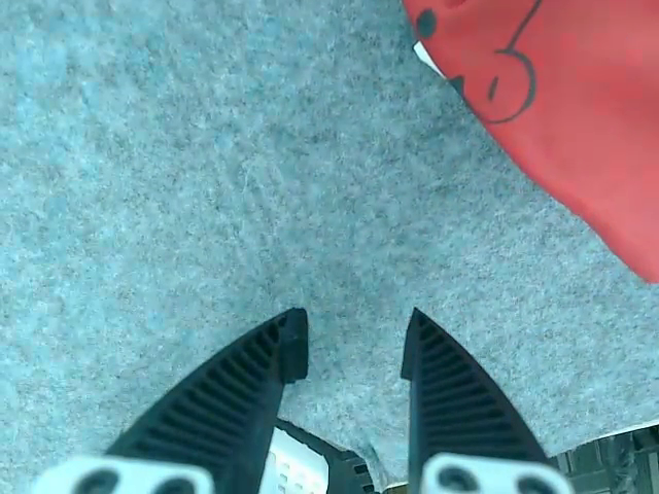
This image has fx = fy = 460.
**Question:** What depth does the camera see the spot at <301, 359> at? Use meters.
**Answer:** approx. 0.124 meters

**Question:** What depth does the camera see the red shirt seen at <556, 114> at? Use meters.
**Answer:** approx. 0.166 meters

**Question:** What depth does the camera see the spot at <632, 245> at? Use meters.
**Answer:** approx. 0.180 meters

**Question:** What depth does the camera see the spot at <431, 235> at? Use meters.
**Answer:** approx. 0.218 meters

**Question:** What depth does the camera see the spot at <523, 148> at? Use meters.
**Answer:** approx. 0.172 meters

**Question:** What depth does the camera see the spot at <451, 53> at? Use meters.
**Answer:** approx. 0.163 meters

